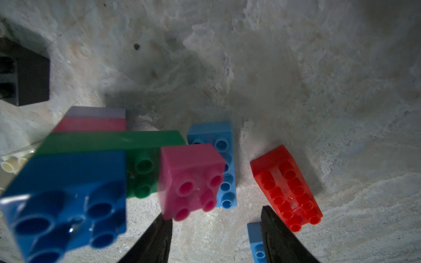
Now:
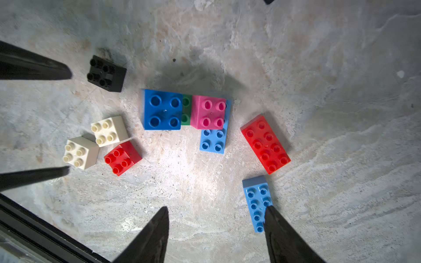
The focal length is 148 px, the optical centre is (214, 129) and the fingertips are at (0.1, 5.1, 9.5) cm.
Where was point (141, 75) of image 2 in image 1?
[78, 72]
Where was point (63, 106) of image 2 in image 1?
out of view
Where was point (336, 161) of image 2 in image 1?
[378, 207]
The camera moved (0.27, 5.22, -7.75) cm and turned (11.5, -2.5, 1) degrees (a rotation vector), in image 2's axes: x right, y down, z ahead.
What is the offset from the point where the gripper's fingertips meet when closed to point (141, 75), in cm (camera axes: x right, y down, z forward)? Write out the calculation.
Match in image 1: (78, 72)
Lens distortion: small
Corrected for the turn = (78, 72) rotated by (-11.5, 2.5, -1) degrees = (95, 108)
Shift in x = 95 - 141 = -46 px
Pixels from centre = 95 - 214 = -119 px
Depth = (focal length * move right - pixels from centre * move ahead) / shift = (148 * 0.27 - (-119) * (-7.75)) / (-46) = (39.96 - 922.25) / (-46) = -882.29 / (-46) = 19.2 cm
Right of the camera ~ -9.6 cm
Down from the camera ~ -6.6 cm
Offset = (right, down, depth) - fingertips = (-9.6, -6.6, 19.2) - (0.1, 5.1, 9.5) = (-9.7, -11.7, 9.7) cm
Between the fingers? no
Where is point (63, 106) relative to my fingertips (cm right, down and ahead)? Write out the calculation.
Match in image 1: out of view, so can't triangulate
Depth by eye ~ 20.9 cm
Right of the camera ~ -21.5 cm
Down from the camera ~ -3.0 cm
Offset = (right, down, depth) - fingertips = (-21.5, -3.0, 20.9) - (0.1, 5.1, 9.5) = (-21.6, -8.1, 11.4) cm
Between the fingers? no
